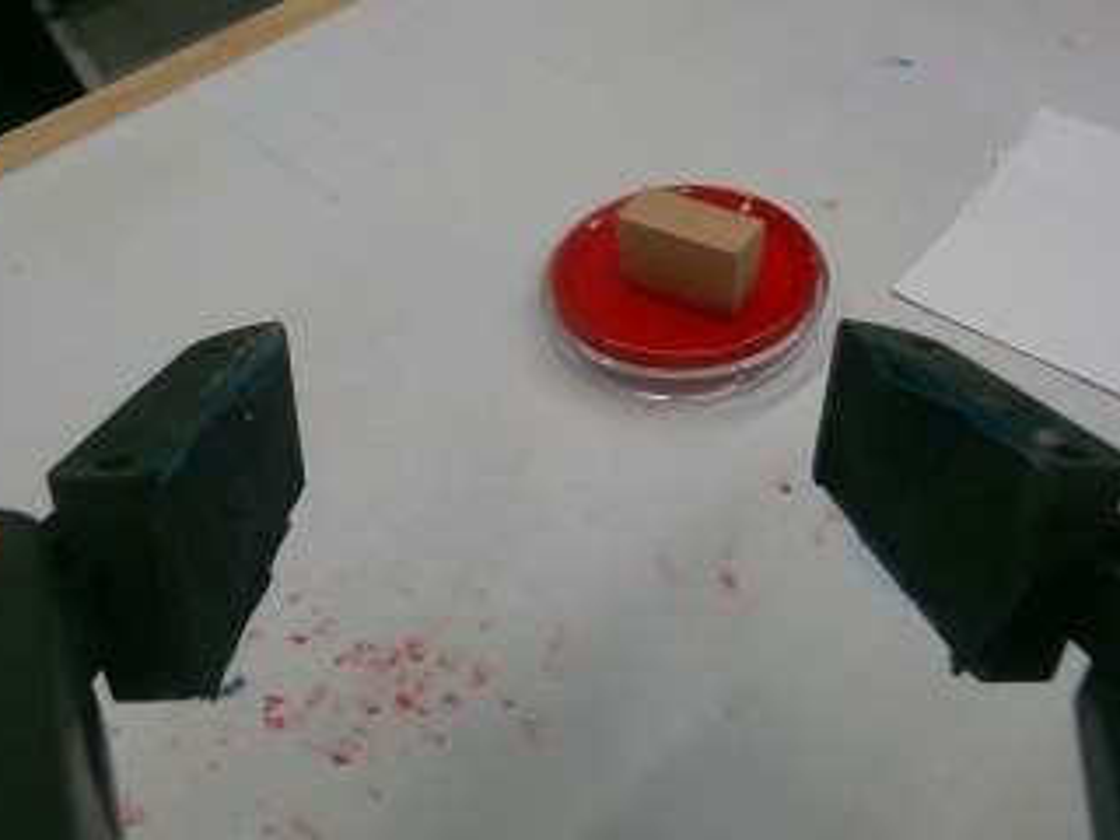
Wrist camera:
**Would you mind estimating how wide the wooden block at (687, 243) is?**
2.5 cm

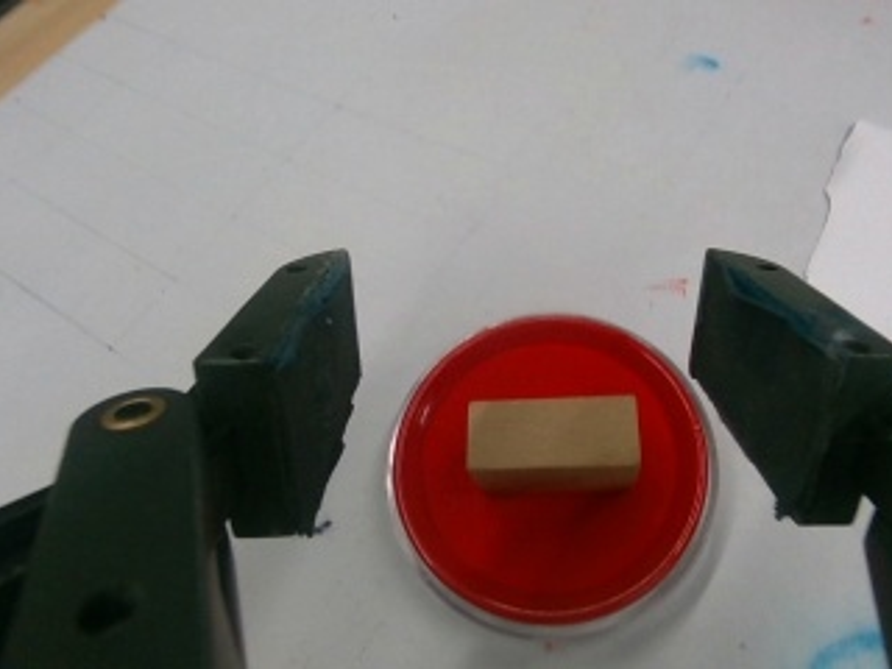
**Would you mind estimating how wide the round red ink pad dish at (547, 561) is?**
7.7 cm

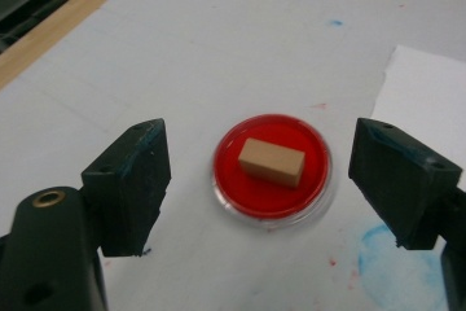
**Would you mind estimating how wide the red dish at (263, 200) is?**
7.5 cm

